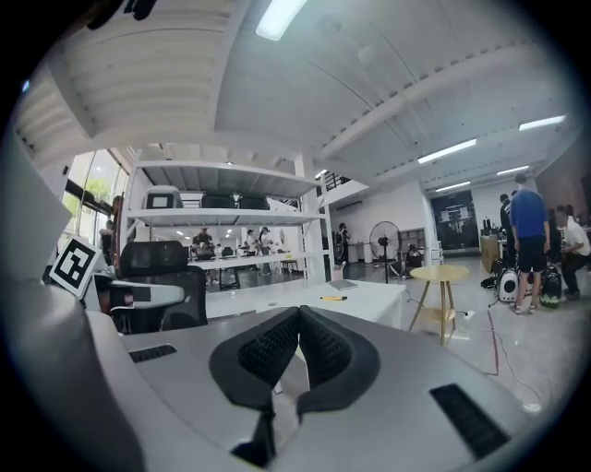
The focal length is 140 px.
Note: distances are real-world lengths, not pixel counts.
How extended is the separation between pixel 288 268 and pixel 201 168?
13.595 feet

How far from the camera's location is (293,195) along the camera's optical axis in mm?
2089

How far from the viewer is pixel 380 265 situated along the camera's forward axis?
4.39 metres

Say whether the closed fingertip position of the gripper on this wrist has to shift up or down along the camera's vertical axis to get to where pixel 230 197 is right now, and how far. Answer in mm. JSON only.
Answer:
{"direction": "up", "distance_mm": 447}

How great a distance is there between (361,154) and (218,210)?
305.2cm

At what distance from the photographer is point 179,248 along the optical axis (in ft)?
2.03

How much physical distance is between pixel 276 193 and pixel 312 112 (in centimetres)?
133.3

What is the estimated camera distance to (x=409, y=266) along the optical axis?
3.31m

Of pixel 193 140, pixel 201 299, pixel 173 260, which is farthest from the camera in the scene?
pixel 193 140

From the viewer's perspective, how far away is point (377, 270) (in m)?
3.92

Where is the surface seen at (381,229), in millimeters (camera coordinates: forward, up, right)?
(2762, 198, 1821)

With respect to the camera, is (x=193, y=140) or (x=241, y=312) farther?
(x=193, y=140)

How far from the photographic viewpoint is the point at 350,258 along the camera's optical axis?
5.68 metres

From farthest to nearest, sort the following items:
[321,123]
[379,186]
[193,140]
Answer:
[379,186] > [321,123] > [193,140]

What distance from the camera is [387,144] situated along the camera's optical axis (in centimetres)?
222.9

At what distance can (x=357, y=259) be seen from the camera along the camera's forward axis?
5.56 m

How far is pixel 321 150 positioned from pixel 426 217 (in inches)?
149.50

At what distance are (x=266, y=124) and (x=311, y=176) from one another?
110.9cm

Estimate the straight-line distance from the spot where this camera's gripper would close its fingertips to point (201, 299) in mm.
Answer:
815

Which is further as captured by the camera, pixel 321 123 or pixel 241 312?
pixel 321 123

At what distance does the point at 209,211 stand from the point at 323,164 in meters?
2.44

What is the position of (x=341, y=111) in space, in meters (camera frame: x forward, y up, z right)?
(1.578, 1.865, 0.636)

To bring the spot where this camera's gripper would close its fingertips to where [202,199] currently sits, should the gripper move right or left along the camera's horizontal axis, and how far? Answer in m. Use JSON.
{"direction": "left", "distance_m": 0.866}

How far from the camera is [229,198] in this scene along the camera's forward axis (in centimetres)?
124.7

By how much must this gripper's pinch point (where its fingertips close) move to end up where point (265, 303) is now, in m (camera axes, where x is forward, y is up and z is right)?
(0.714, -0.360, -0.195)

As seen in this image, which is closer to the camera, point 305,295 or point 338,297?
point 338,297

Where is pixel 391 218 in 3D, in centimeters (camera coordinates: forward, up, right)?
(433.8, 70.7, 326.1)
